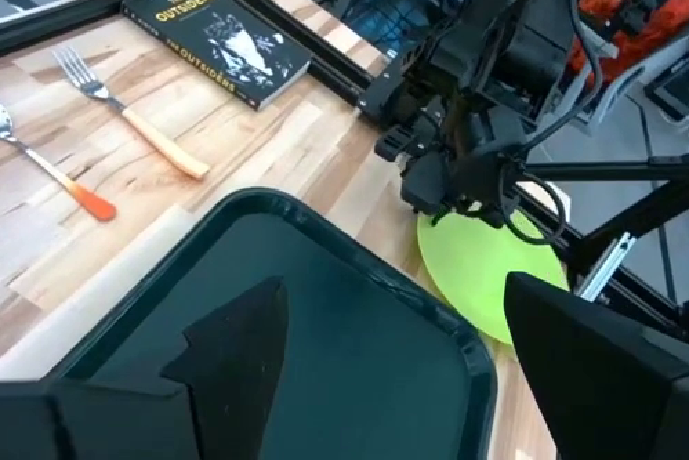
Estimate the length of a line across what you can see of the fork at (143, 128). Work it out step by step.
Physical size ≈ 21.4 cm
Edges: (54, 50), (201, 178)
Apparent size = √((201 − 54)² + (178 − 50)²) = 195 px
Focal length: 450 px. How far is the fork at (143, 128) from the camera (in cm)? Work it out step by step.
Depth = focal length × physical size / apparent size = 450 × 21.4 / 195 = 49.4 cm
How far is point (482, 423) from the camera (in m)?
0.446
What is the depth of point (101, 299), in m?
0.363
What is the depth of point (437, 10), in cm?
275.3
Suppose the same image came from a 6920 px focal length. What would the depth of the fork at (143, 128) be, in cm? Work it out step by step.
Depth = focal length × physical size / apparent size = 6920 × 21.4 / 195 = 759.4 cm
